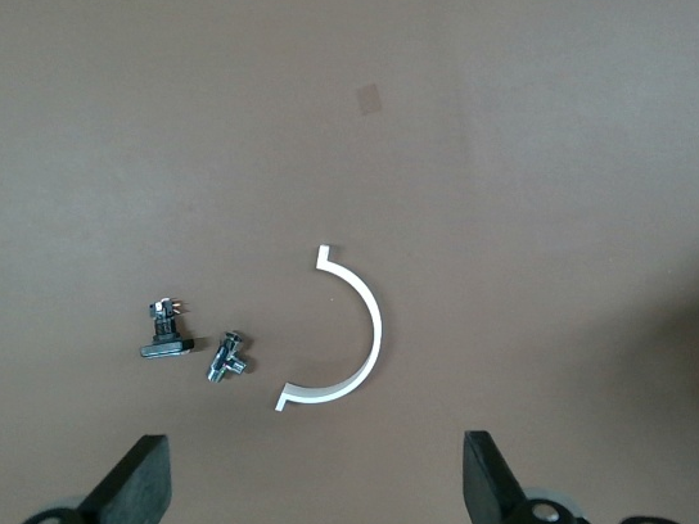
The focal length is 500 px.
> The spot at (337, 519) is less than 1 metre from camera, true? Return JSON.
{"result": true}
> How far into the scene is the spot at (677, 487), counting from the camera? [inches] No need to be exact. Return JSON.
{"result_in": 22}
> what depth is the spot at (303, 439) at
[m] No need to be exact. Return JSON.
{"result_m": 0.59}
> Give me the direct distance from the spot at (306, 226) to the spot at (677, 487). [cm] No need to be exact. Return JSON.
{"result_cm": 51}
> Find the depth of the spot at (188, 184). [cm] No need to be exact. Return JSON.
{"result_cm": 56}
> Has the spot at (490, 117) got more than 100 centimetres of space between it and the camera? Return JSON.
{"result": false}
